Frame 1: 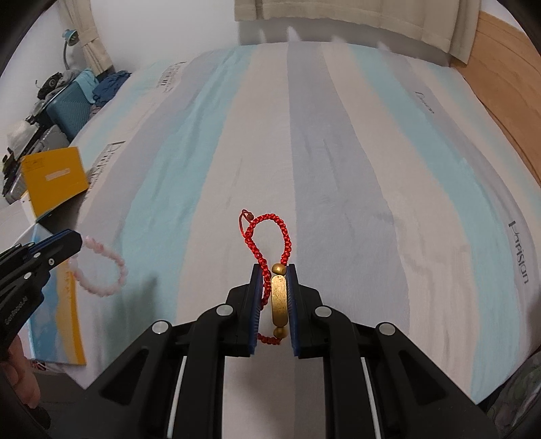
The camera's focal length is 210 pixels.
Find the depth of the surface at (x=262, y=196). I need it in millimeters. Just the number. 307
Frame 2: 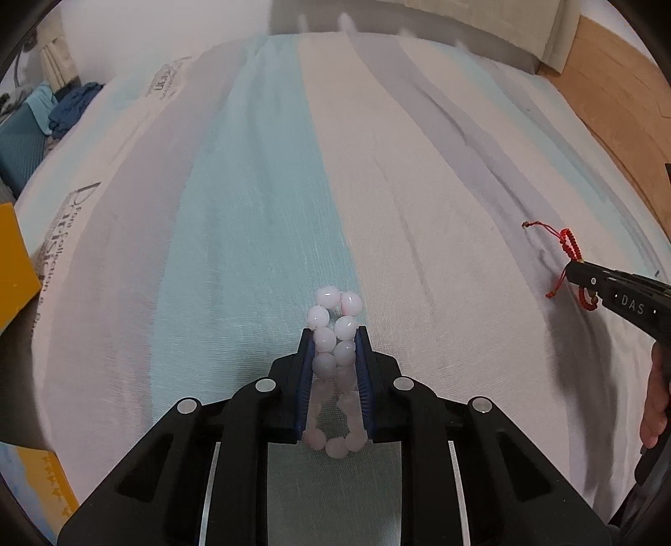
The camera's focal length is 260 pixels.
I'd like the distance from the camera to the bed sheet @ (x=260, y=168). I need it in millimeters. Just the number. 235
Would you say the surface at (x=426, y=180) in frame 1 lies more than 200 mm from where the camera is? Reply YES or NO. YES.
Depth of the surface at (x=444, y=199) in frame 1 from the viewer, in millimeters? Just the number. 285
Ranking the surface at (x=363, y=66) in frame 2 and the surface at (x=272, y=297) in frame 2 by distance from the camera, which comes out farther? surface at (x=363, y=66) in frame 2
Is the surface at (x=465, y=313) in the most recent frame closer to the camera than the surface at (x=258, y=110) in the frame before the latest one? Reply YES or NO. YES.
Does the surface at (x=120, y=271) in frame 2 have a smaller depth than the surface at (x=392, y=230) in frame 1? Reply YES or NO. YES.
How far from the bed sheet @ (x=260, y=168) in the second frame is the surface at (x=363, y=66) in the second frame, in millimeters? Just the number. 430
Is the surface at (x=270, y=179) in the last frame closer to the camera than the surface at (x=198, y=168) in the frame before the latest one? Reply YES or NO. YES.
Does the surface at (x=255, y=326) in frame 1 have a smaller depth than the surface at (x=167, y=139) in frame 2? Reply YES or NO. YES.
